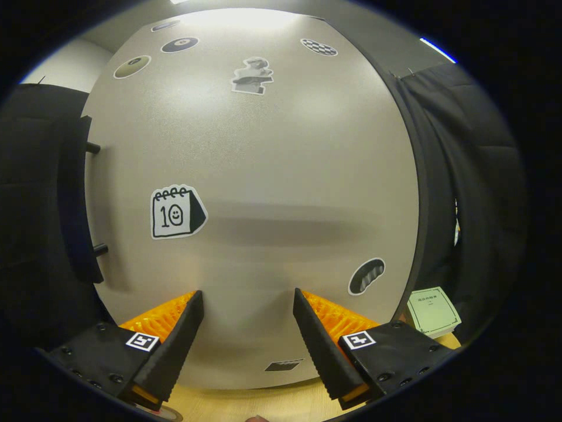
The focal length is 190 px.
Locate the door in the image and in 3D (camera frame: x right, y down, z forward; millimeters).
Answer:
(251,205), at (-22, -5, 140)

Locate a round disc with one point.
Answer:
[167,414]

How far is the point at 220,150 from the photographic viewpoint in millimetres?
131

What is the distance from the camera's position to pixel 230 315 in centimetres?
14.3

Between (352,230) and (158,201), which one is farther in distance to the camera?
(352,230)

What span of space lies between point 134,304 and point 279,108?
0.818 ft

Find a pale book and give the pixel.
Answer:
(432,310)

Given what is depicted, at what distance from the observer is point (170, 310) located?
9.4cm

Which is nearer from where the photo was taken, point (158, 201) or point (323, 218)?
point (158, 201)

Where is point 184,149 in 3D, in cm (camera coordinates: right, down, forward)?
(-7.3, -5.5, 12.4)

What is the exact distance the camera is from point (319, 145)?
15.0 cm

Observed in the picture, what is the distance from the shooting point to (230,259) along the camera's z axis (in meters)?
0.14

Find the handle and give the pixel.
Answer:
(76, 205)

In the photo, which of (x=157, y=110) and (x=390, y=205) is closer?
(x=157, y=110)

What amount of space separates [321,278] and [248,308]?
7.2 cm

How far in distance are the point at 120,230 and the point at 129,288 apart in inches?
2.54

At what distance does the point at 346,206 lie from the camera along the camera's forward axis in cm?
16.0

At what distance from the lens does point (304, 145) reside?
0.15 m

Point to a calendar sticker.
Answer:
(177, 211)

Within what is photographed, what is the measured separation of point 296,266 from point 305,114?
5.89 inches

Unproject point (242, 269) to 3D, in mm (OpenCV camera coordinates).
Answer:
(-30, 54, 142)

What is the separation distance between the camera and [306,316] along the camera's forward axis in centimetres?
11.3
